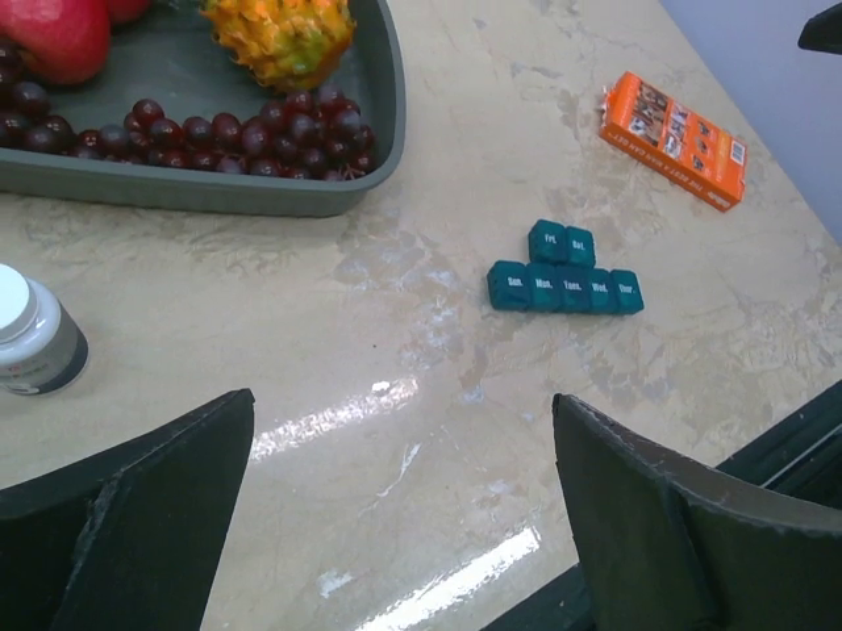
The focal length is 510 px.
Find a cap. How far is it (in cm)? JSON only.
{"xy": [19, 301], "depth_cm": 24.1}
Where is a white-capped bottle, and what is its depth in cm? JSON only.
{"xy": [42, 342], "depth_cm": 25.8}
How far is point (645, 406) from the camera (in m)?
0.443
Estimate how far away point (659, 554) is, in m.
0.080
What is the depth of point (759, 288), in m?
0.554
